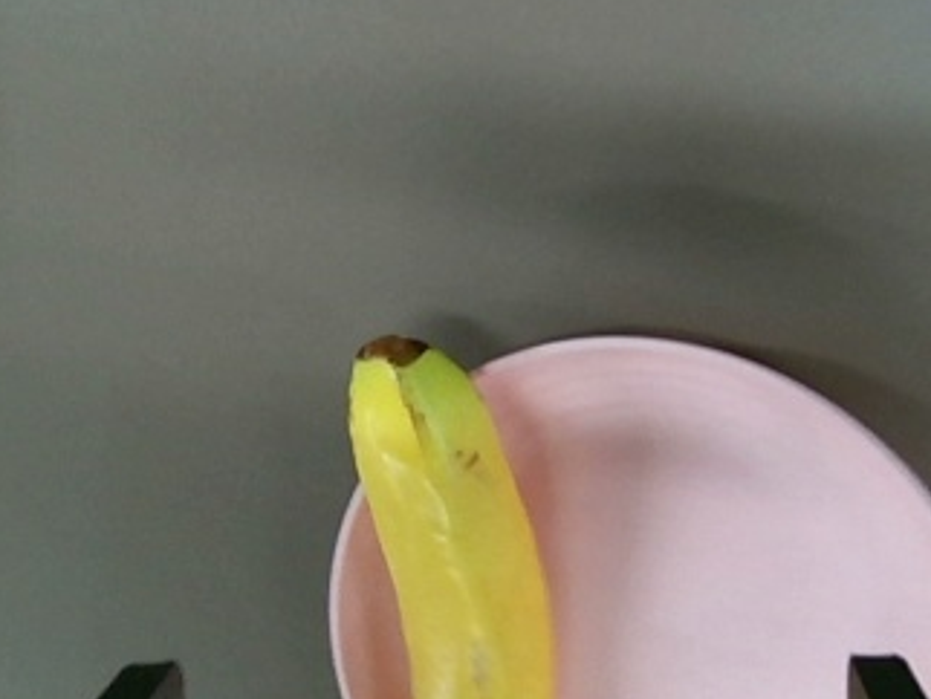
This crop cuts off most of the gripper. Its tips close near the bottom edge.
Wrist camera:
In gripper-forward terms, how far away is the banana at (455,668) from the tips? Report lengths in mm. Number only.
131
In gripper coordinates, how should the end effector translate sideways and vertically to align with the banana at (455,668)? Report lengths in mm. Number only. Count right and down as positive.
-25, 63
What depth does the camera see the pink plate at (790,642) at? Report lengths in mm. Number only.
322
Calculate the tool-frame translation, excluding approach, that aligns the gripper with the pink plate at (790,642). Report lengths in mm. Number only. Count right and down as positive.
70, 66
